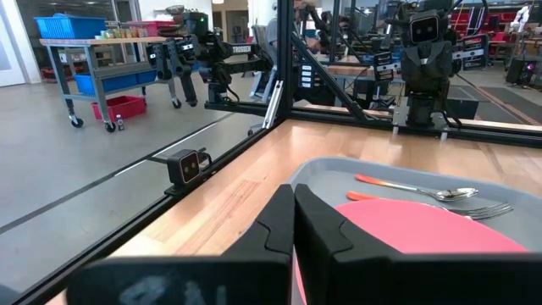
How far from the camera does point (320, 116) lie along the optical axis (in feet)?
2.510

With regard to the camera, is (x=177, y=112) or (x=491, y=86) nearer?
(x=177, y=112)

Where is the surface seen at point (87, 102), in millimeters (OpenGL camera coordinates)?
(-2685, 732, -3977)

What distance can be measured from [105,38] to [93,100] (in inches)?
25.92

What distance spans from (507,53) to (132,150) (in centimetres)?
610.7

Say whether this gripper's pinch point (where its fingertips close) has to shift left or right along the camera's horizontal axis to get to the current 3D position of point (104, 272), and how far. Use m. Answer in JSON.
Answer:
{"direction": "left", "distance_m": 0.032}

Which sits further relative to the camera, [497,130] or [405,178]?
[497,130]

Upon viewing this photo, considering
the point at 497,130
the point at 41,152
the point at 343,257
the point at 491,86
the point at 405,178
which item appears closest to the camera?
the point at 343,257

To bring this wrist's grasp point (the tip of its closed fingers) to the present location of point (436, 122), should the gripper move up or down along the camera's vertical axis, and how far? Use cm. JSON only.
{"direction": "up", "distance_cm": 9.4}

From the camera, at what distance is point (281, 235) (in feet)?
0.217

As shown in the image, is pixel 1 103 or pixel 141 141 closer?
pixel 141 141

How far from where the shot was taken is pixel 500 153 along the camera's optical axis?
56.4cm

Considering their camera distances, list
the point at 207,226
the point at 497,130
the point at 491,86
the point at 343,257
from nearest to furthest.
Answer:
the point at 343,257 < the point at 207,226 < the point at 497,130 < the point at 491,86

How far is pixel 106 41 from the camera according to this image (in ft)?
8.933

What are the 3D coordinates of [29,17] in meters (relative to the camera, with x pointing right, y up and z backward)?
(-3.693, 2.070, -4.152)

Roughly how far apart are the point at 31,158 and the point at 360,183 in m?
2.939

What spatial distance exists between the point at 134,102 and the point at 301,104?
3.178m

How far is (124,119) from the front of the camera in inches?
131.42

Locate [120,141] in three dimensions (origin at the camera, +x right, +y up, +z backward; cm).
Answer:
(-149.3, 11.0, -270.7)

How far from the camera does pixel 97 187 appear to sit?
1.927 meters

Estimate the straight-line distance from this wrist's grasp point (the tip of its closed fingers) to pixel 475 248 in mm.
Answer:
295

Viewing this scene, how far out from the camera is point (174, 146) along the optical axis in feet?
8.546

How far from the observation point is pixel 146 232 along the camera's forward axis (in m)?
0.343

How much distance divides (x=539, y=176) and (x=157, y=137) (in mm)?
2851

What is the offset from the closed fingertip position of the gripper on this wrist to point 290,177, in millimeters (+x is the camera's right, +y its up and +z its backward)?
(20, -21, -329)

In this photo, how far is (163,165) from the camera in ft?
7.279

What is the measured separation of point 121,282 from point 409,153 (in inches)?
24.28
